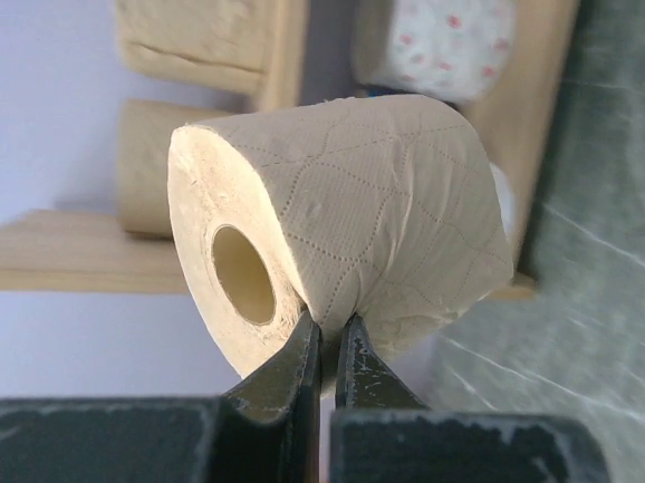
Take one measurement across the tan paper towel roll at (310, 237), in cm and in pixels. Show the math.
True span ~ 14.4 cm
Opposite edges: (179, 257), (498, 209)
Span in pixels = sqrt((498 - 179)**2 + (257 - 209)**2) = 323 px
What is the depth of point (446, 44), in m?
0.378
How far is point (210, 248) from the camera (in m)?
0.179
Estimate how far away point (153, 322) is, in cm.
51.6
